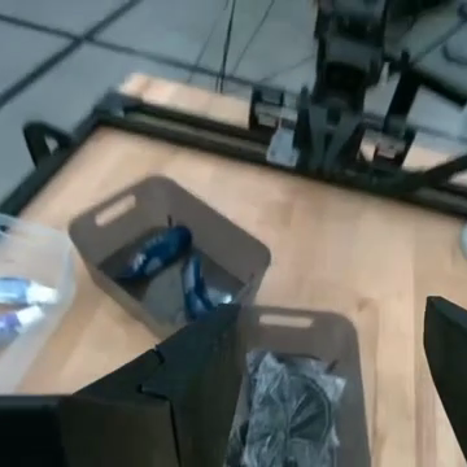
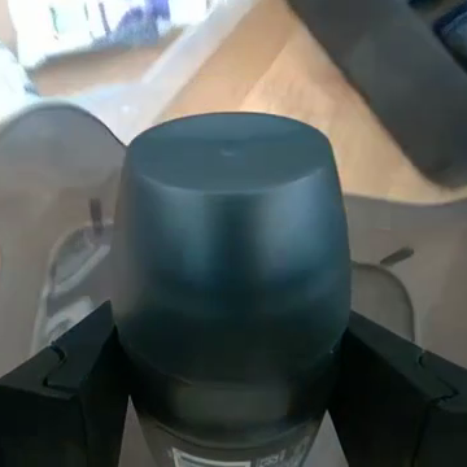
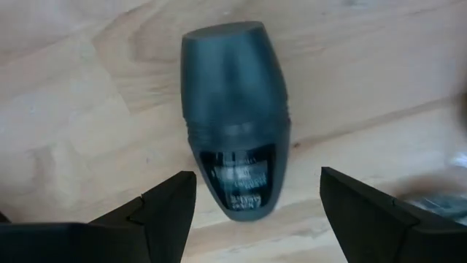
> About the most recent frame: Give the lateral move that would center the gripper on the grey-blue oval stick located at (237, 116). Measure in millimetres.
9 mm left
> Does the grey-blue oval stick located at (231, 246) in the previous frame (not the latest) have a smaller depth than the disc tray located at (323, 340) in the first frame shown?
yes
